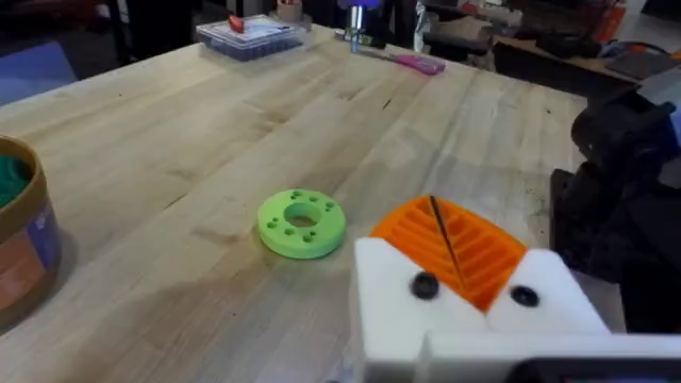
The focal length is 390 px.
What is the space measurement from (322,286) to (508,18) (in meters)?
1.754

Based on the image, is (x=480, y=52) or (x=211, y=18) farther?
(x=211, y=18)

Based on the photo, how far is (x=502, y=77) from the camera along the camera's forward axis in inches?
34.59

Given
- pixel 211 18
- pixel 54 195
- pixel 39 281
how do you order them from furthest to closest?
pixel 211 18, pixel 54 195, pixel 39 281

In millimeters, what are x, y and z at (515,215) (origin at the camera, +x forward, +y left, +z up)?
(470, -216, -24)

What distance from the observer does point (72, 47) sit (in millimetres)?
2800

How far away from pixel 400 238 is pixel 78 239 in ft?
1.117

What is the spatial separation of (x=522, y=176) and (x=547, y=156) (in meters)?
0.092

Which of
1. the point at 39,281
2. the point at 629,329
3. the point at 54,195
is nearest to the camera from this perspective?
the point at 39,281

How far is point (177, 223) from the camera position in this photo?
1.265ft

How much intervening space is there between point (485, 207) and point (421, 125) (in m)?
0.210

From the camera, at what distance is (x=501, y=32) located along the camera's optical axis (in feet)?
5.595

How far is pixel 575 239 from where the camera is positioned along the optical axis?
0.420 meters

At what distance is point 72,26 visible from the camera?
3147 mm

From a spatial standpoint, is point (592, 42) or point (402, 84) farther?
point (592, 42)

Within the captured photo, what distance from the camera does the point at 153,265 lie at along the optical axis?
34.2 centimetres

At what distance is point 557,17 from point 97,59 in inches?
111.97

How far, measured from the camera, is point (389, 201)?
45.9 centimetres

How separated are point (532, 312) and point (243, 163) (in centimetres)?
42.3

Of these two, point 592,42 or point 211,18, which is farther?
point 211,18

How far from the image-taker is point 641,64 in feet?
5.059

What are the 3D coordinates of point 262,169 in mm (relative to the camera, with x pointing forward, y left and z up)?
(476, 92, 32)

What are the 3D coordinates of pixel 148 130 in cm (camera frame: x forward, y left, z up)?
(51.4, 25.1, 8.6)
